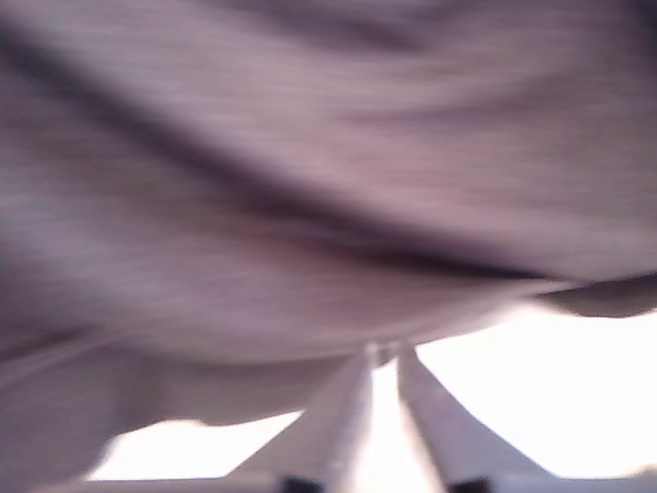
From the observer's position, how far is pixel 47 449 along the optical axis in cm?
32.8

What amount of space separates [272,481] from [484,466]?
0.114 feet

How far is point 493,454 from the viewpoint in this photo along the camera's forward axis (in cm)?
8.4

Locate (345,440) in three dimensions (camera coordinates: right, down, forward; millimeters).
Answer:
(3, 30, 92)

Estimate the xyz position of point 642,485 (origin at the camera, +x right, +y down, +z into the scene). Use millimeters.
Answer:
(30, 23, 56)

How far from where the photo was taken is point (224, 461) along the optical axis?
1.164ft

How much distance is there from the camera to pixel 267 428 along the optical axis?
14.35 inches

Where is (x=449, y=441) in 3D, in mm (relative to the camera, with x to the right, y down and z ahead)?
(18, 29, 88)

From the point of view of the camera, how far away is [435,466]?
85 millimetres

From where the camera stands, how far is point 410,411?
10.2 centimetres

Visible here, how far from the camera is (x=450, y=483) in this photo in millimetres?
78

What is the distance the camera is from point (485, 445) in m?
0.086

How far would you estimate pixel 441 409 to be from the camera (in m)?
0.099
